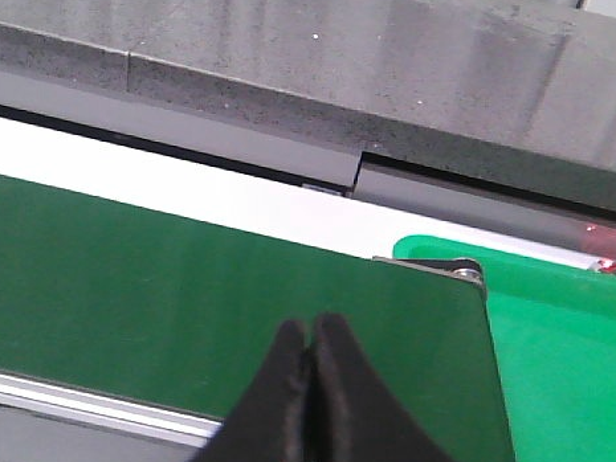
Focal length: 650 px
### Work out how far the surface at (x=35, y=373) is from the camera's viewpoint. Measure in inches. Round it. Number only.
12

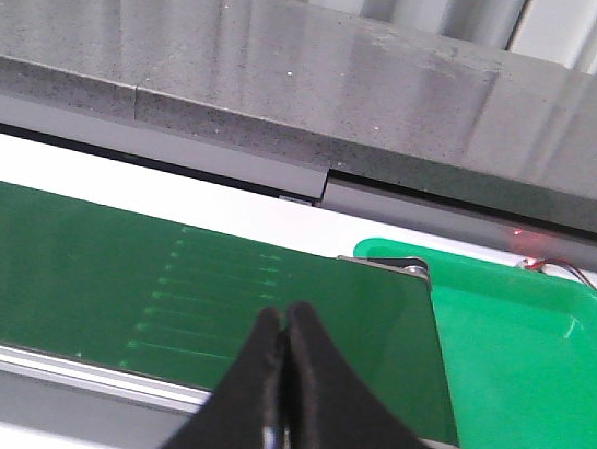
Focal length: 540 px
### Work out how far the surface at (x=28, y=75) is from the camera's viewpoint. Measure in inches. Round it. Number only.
22

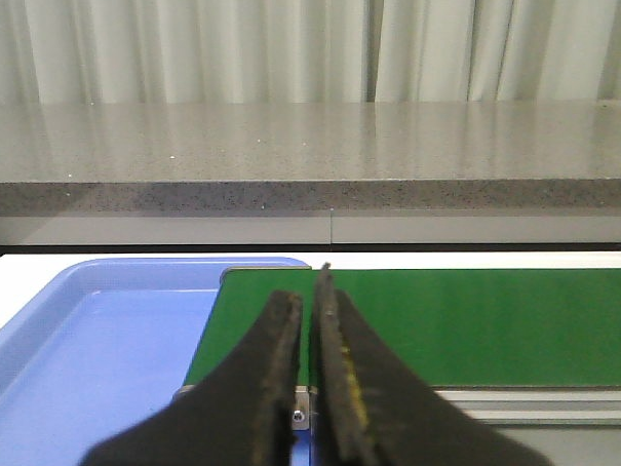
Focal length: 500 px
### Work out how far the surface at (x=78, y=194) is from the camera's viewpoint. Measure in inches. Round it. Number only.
24

